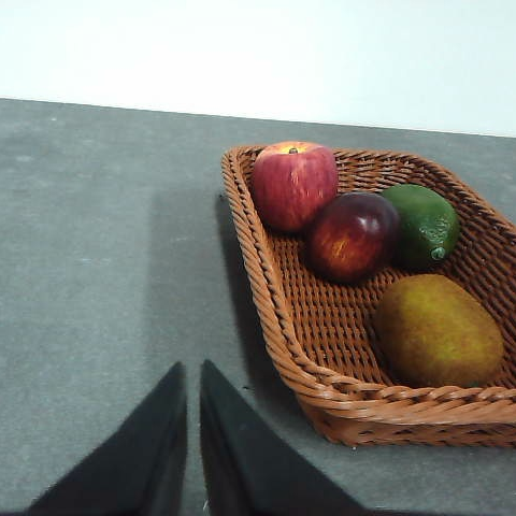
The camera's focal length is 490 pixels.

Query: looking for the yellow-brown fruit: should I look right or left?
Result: Right.
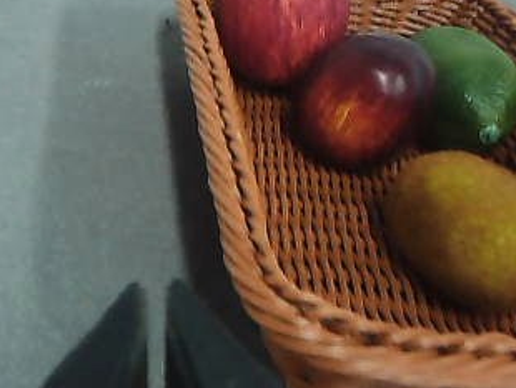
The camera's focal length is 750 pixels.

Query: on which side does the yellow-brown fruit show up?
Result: Right.
